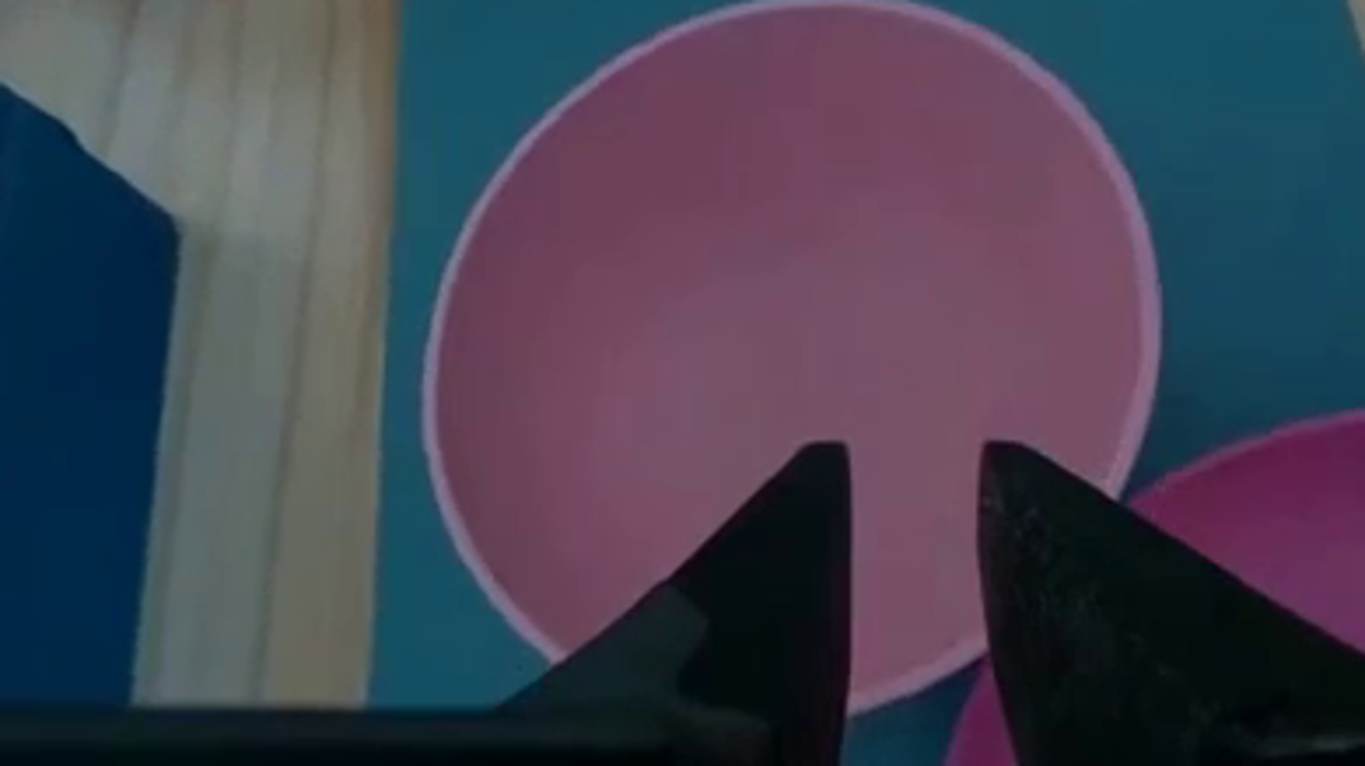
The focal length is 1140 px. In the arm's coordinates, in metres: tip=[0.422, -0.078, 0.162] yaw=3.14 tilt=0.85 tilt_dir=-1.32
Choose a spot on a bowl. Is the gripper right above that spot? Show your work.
Bowl: pixel (803, 246)
Spot straight below the gripper: (1084, 718)
Offset right in the picture ≈ -0.056 m
Offset up in the picture ≈ 0.112 m
Picture right, in the arm's axes = (cos(yaw), sin(yaw)) = (cos(3.14), sin(3.14)) = (-1.000, 0.002)
Picture up, in the arm's axes = (-sin(yaw), cos(yaw)) = (-0.002, -1.000)
Move = offset right × picture right + offset up × picture up = -0.056 × (-1.000, 0.002) + 0.112 × (-0.002, -1.000) = (0.056, -0.112) m
New position = tip + move = (0.422, -0.078) + (0.056, -0.112) = (0.478, -0.190) m
Distance to move = √(0.056² + (-0.112)²) = 0.125 m
Lined up (within 0.02 m)? 0.125 ≥ 0.02, so no
